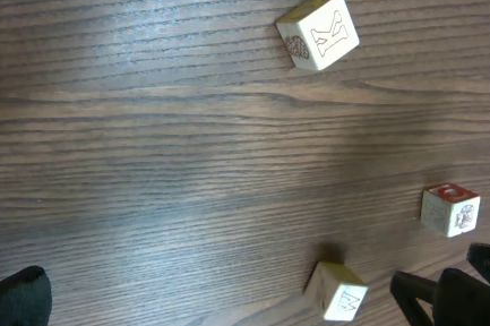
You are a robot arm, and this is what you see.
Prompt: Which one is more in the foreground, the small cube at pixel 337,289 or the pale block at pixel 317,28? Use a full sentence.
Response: Comparing how far the small cube at pixel 337,289 and the pale block at pixel 317,28 are from the camera, the nearer is the pale block.

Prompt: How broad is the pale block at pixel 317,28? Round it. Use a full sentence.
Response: Measured across, the pale block at pixel 317,28 comes to 0.04 m.

